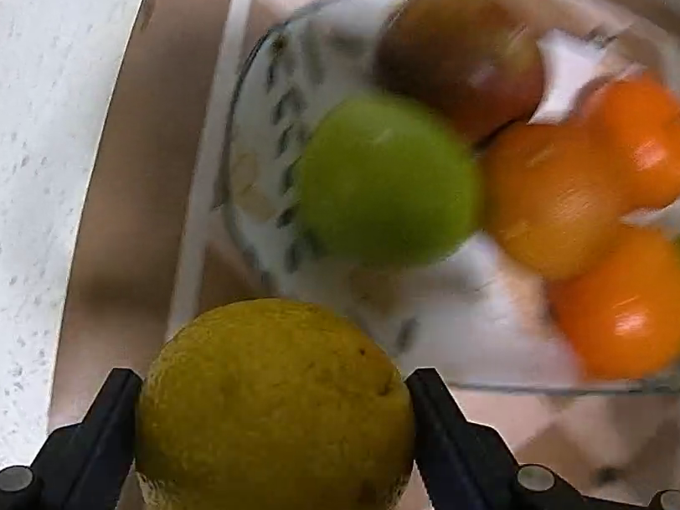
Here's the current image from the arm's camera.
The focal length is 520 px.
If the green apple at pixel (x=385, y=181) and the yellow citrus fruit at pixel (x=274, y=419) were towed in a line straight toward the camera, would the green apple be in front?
no

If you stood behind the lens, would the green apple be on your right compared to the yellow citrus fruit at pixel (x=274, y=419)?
yes

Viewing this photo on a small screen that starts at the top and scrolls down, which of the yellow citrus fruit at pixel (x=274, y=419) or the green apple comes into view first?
the green apple

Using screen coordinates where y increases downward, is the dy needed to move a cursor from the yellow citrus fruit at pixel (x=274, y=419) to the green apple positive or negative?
negative

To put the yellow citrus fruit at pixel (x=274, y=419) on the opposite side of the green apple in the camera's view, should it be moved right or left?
right

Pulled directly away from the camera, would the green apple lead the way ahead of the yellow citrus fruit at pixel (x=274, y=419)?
yes

